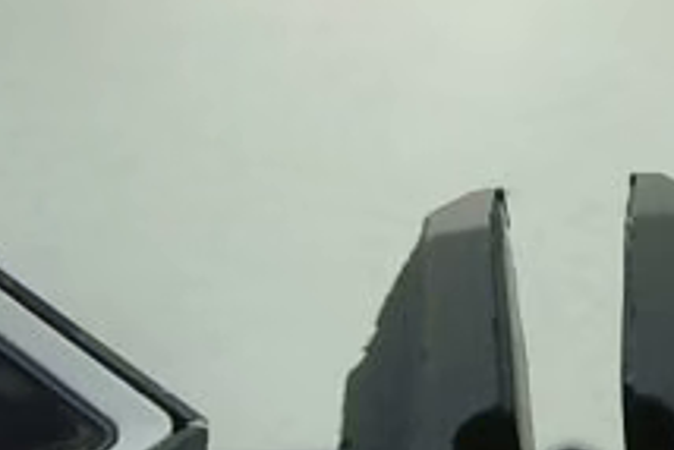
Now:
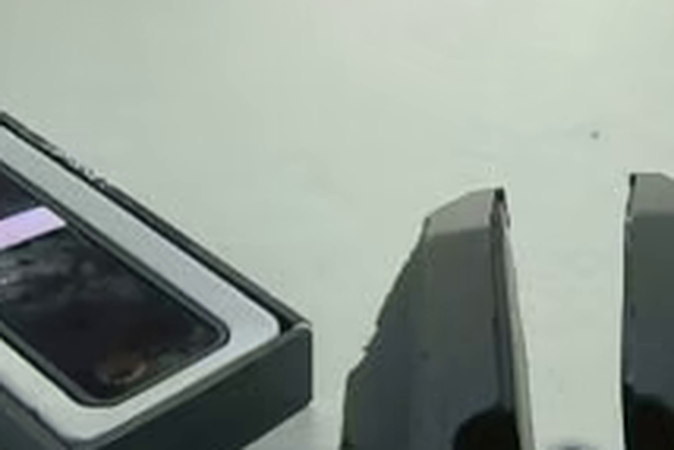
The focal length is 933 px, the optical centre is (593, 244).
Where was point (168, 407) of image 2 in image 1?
out of view
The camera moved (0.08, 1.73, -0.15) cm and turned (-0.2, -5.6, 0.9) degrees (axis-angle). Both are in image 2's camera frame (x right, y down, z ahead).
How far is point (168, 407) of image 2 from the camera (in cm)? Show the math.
In image 1: out of view, so can't triangulate
Estimated depth ≈ 15.7 cm
